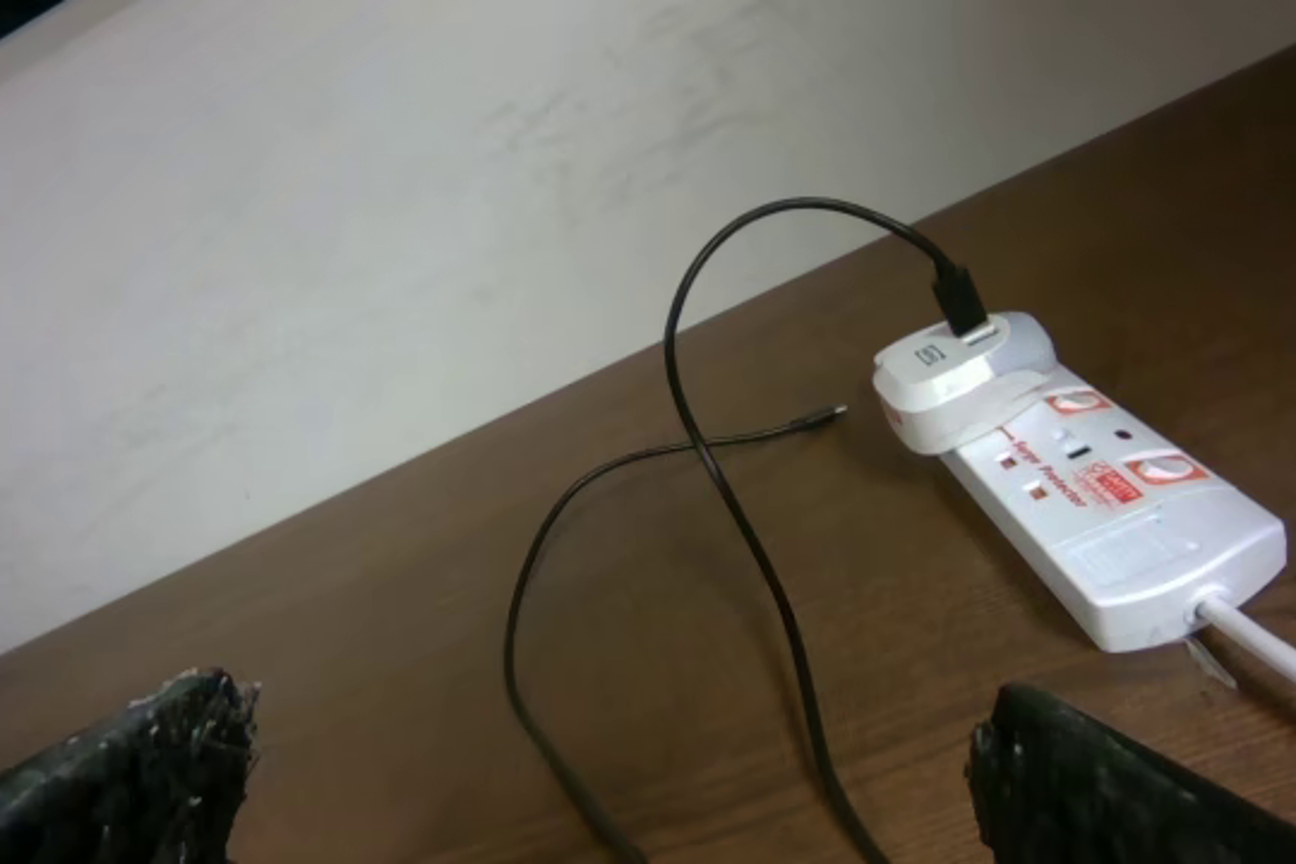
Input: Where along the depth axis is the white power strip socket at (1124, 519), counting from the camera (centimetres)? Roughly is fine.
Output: Roughly 26 centimetres from the viewpoint.
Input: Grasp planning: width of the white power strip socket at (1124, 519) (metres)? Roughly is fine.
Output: It's about 0.07 metres across.
